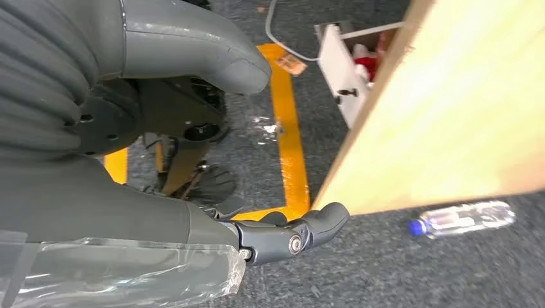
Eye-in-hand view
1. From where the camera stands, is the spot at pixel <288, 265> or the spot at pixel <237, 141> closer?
the spot at pixel <288, 265>
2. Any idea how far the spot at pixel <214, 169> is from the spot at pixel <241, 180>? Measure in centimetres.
8.3 cm
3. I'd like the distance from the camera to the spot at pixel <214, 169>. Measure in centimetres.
78.3 cm
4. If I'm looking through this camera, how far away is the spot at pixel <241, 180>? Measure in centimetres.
77.4 cm
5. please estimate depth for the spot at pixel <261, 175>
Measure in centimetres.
77.7 cm
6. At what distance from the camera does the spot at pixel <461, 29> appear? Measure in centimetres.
14.6 cm
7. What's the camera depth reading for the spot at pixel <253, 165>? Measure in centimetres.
78.8 cm
